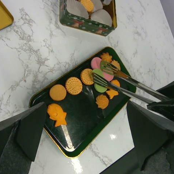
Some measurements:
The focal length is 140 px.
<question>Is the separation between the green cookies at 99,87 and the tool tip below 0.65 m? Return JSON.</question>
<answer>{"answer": true}</answer>
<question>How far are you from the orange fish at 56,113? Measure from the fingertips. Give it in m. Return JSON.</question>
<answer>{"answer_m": 0.207}</answer>
